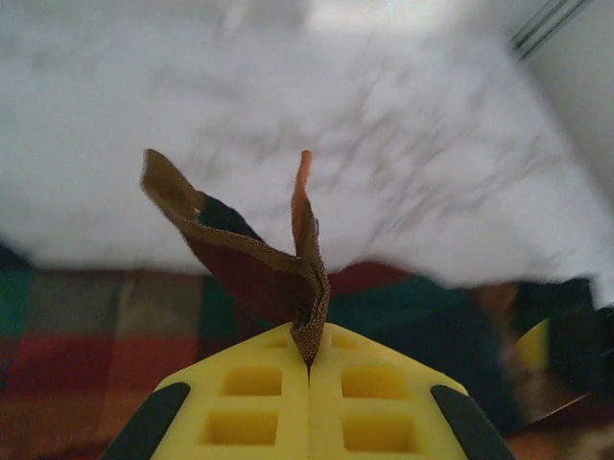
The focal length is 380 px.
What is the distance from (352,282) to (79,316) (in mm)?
191

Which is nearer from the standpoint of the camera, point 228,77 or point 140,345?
point 140,345

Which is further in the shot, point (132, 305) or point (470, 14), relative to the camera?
point (470, 14)

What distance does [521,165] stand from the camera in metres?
0.478

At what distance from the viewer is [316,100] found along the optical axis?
397 millimetres

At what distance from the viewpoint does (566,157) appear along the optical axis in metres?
0.521

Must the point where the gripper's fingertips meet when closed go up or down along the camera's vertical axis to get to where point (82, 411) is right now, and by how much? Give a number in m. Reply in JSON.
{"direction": "down", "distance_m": 0.077}

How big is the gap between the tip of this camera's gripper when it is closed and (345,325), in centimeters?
18.4

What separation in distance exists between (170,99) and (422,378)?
337mm

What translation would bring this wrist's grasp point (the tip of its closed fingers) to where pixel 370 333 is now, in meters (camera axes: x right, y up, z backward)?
(0.047, -0.047, -0.181)

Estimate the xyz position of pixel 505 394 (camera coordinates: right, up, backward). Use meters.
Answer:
(0.158, -0.132, -0.295)

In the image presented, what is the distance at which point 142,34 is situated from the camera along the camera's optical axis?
13.87 inches

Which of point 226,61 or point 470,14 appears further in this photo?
point 470,14

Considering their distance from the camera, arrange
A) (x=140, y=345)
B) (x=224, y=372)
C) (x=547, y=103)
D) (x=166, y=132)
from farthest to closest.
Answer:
(x=547, y=103) > (x=166, y=132) > (x=140, y=345) > (x=224, y=372)

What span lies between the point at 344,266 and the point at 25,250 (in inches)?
9.36

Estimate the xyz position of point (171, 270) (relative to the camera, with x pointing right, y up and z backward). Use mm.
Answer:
(-98, -31, -272)

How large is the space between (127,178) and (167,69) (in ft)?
0.398

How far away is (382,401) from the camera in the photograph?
0.198 feet

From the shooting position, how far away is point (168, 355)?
9.41 inches

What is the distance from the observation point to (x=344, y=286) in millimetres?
295

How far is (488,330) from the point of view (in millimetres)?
312

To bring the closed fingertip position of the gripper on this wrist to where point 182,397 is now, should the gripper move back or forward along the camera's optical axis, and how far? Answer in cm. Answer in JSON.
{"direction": "back", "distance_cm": 3.4}

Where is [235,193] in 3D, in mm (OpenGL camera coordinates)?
(-60, 30, -323)

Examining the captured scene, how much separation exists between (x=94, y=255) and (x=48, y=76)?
162 millimetres

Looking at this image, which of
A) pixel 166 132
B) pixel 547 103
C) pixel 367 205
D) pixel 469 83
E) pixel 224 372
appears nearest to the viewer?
pixel 224 372

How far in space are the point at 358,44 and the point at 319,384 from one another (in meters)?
0.470

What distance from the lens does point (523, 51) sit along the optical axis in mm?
605
